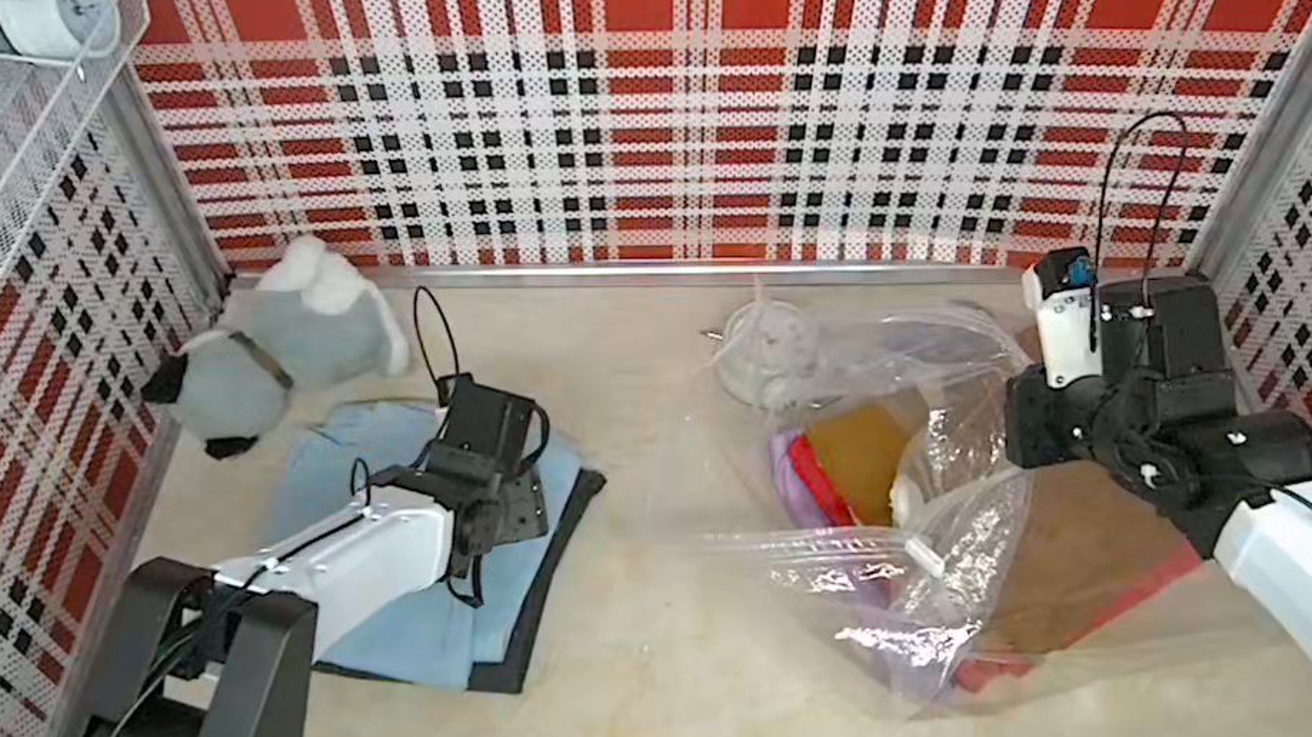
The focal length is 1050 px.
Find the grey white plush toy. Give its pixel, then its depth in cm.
(316, 314), 107.8 cm
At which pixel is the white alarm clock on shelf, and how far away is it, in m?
(50, 4), 0.811 m
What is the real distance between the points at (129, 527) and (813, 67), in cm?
85.5
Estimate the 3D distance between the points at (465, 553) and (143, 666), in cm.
24.9
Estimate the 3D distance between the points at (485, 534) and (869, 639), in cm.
29.5
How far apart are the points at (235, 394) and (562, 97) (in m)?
0.45
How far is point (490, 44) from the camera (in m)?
1.06
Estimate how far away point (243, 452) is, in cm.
106.6
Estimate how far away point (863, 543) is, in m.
0.76
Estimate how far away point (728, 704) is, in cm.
91.2
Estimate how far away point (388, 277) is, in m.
1.30
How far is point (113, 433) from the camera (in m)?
1.08
